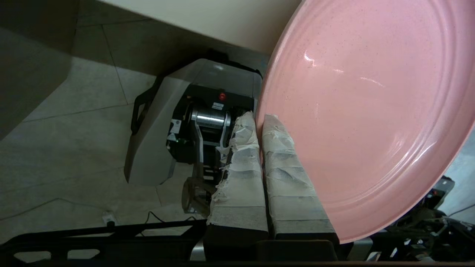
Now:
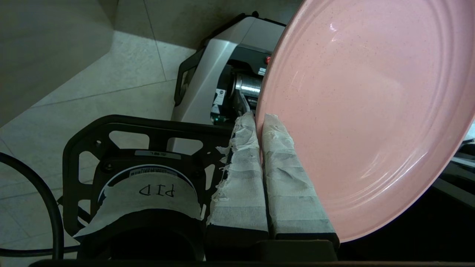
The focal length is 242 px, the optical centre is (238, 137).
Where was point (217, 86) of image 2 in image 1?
[173, 117]
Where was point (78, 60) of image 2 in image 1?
[26, 105]
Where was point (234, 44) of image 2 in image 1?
[188, 82]
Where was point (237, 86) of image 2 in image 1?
[193, 116]
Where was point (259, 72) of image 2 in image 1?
[213, 106]
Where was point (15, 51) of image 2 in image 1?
out of view
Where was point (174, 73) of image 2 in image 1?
[135, 97]
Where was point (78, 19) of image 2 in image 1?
[24, 72]
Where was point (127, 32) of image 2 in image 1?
[86, 59]
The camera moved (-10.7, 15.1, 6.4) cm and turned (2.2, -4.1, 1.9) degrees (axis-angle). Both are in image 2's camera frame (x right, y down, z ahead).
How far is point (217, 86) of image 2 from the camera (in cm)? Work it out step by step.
Same point in image 1: (173, 117)
Lens distortion: small
Without the rotation = (173, 117) rotated by (-2.2, 4.1, -1.9) degrees = (191, 128)
Shift in y = 128 - 86 = 42 px
Pixels from centre = 128 - 137 = -9 px
Depth = (focal length × move down - pixels from centre × move ahead) / shift = (242 × 15.1 - (-9) × 6.4) / 42 = (3654.2 - (-57.6)) / 42 = 3711.8 / 42 = 88.4 cm
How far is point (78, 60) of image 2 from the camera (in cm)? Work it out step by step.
Same point in image 1: (26, 105)
Lens distortion: small
Without the rotation = (26, 105) rotated by (-2.2, 4.1, -1.9) degrees = (55, 122)
Shift in y = 122 - 60 = 62 px
Pixels from centre = 122 - 137 = -15 px
Depth = (focal length × move down - pixels from centre × move ahead) / shift = (242 × 15.1 - (-15) × 6.4) / 62 = (3654.2 - (-96)) / 62 = 3750.2 / 62 = 60.5 cm
